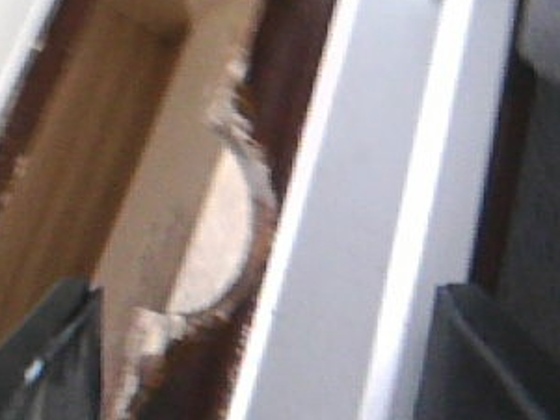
**If I drew a straight line from the spot at pixel x=497, y=411 to the spot at pixel x=479, y=151, how long would it be?
Options: 29 millimetres | 96 millimetres | 53 millimetres | 16 millimetres**
96 millimetres

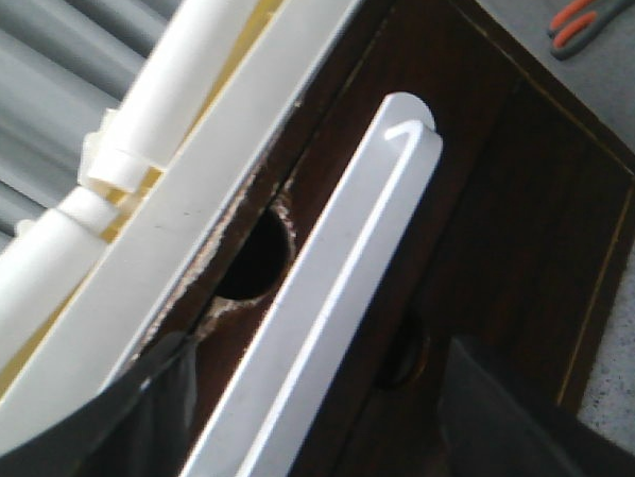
**If I drew a straight line from the spot at pixel x=203, y=326 to the spot at pixel x=143, y=318, how long would it be?**
22 millimetres

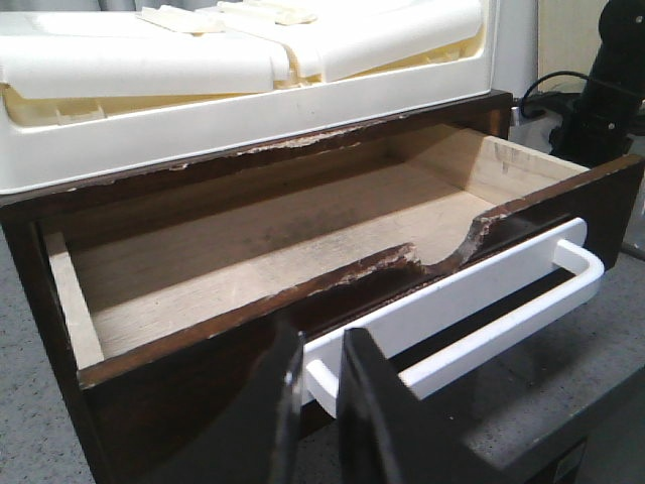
**If I drew a straight line from the spot at pixel x=190, y=118 to the spot at pixel x=406, y=25, how long would it be?
Options: 33 millimetres | 71 millimetres | 150 millimetres | 16 millimetres**
150 millimetres

